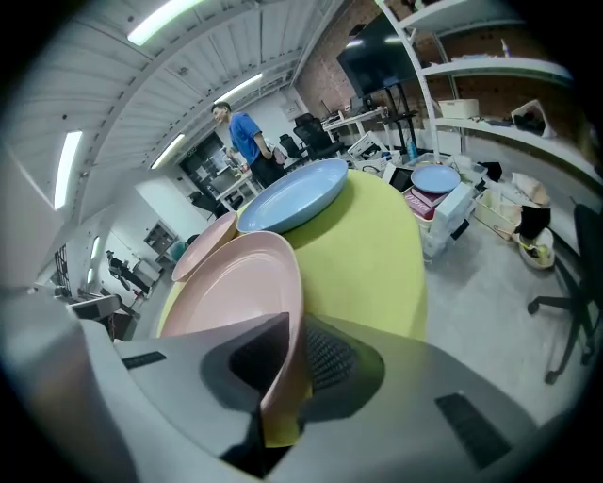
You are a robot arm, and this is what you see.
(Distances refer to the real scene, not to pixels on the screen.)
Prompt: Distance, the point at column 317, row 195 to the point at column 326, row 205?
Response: 3.2 in

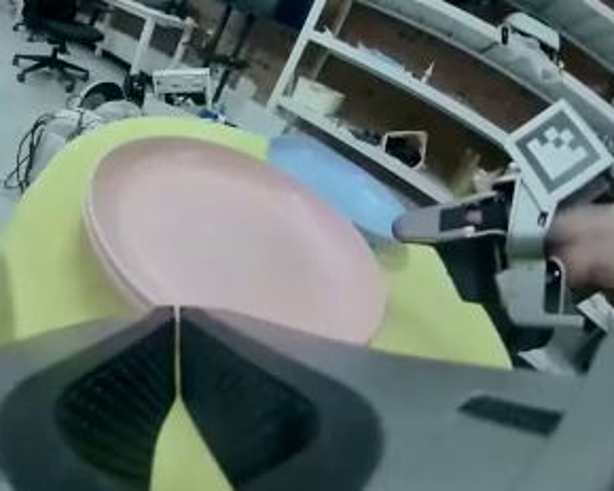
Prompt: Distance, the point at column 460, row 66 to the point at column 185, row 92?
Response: 72.9 in

